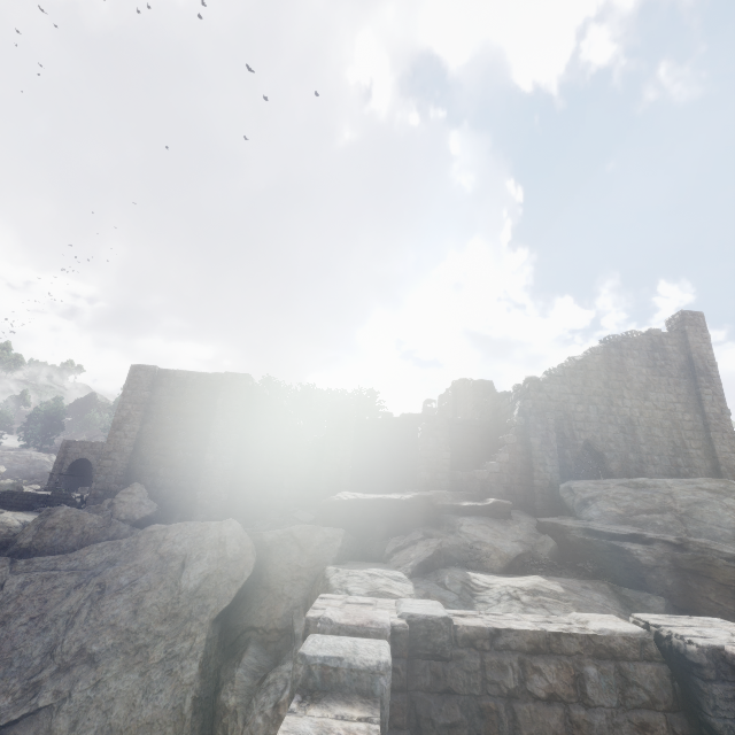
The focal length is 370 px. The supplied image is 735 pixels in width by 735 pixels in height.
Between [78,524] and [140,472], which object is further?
[140,472]

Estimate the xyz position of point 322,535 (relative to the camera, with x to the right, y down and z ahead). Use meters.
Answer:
(-1.50, 5.56, 12.14)

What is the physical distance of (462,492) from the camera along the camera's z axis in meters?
16.3

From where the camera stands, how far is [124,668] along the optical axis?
9.33 m

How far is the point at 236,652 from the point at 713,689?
403 inches

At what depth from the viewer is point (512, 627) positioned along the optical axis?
185 inches

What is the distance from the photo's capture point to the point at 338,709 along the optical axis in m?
2.56

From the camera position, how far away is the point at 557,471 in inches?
690

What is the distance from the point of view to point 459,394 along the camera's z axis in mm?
32531

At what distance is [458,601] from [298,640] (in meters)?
4.22

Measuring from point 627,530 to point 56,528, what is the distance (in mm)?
20349

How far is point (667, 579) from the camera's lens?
10578 mm

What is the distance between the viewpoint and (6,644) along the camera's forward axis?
10.2 metres

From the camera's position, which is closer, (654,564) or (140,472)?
(654,564)

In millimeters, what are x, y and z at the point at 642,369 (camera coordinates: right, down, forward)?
(14992, 94, 20031)

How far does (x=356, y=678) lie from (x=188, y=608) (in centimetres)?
995

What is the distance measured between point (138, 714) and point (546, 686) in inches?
375

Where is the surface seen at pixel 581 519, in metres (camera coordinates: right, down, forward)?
(8.36, 5.94, 14.34)

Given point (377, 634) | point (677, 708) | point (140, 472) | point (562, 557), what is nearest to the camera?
point (377, 634)

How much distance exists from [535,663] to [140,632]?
10.5 meters

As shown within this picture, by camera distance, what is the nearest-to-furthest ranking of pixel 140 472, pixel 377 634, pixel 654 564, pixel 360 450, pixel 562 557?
pixel 377 634 → pixel 654 564 → pixel 562 557 → pixel 140 472 → pixel 360 450

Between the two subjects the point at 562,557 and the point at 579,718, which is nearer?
the point at 579,718

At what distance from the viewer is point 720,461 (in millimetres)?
18156
